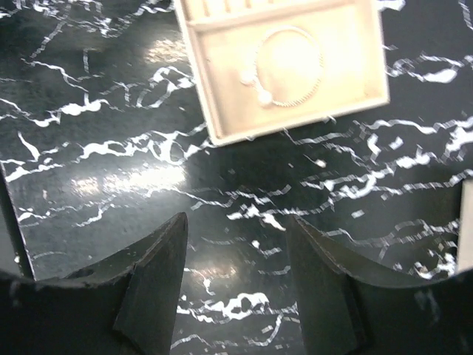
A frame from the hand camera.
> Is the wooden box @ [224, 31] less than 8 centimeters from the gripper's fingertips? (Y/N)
N
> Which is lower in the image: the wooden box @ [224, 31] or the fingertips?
the fingertips
